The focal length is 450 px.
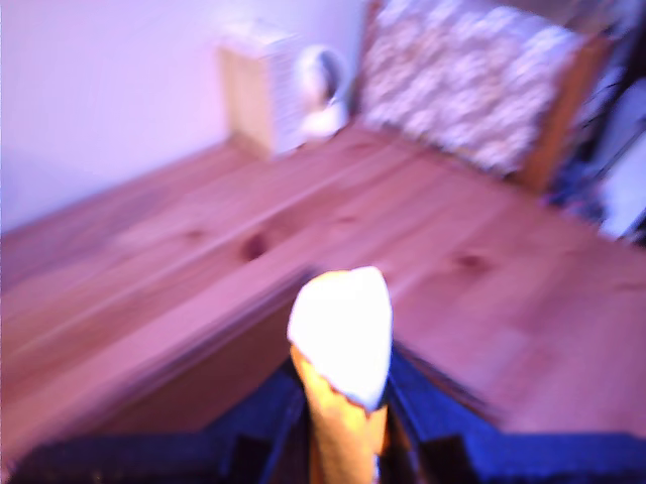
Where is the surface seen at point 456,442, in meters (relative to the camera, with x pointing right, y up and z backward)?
(0.016, -0.024, -0.057)

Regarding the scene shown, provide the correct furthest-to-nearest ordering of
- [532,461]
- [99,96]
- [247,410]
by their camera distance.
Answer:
[99,96]
[247,410]
[532,461]

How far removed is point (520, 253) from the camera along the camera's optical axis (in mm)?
520

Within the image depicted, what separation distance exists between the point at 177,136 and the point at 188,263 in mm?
235

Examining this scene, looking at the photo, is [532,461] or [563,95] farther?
[563,95]

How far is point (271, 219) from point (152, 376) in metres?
0.241

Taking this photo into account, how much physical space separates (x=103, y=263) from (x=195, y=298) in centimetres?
12.8

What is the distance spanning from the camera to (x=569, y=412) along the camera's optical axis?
371 millimetres

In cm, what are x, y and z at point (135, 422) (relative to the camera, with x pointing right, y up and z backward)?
(-15.1, -14.1, -36.4)

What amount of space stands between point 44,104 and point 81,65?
0.199ft

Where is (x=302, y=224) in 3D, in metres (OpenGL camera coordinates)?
(-0.029, 0.027, -0.561)

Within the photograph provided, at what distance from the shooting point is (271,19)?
671mm

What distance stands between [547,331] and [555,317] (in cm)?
2.2

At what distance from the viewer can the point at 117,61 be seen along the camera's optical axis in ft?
1.806

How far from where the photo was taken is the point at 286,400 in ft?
0.292

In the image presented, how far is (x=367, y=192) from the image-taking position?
0.615 metres

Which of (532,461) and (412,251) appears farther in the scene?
(412,251)

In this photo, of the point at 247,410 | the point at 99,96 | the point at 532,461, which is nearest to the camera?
the point at 532,461

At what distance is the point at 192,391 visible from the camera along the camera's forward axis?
0.385 metres

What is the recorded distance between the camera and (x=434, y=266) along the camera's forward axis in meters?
0.503

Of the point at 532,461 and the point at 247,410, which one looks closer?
the point at 532,461

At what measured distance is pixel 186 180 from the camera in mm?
639

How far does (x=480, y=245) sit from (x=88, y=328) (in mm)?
426
